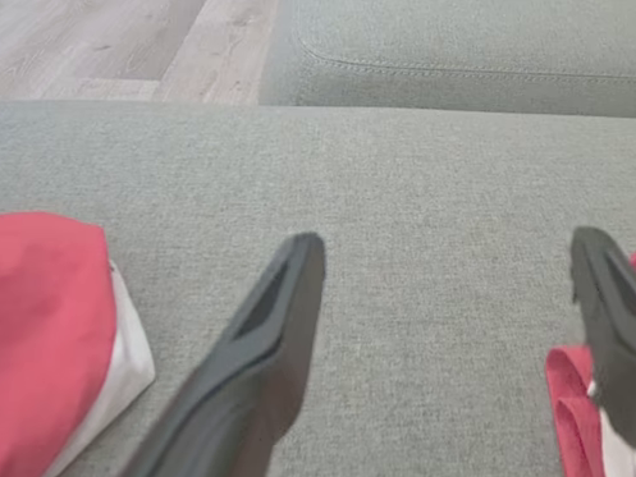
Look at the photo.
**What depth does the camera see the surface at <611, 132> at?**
38.5 centimetres.

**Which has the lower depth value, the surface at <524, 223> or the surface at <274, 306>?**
I'd say the surface at <274, 306>.

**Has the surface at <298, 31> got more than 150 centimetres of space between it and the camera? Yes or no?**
No

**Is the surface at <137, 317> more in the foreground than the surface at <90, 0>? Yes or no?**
Yes

